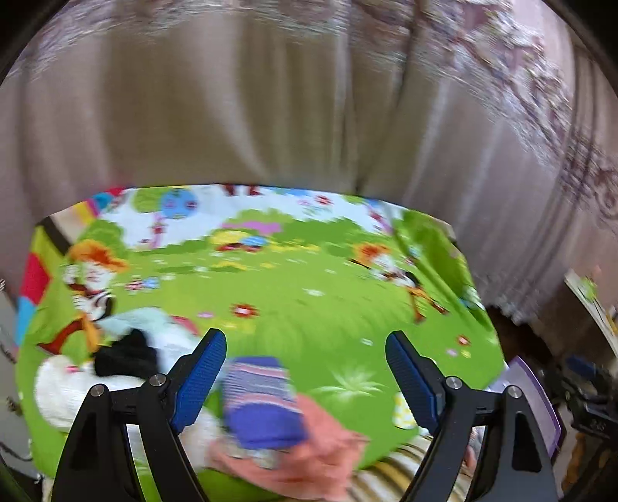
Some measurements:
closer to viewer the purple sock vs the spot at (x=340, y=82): The purple sock
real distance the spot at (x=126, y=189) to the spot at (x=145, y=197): 0.061 meters
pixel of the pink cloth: (x=309, y=460)
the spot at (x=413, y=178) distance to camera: 0.644 meters
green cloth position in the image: (x=293, y=309)
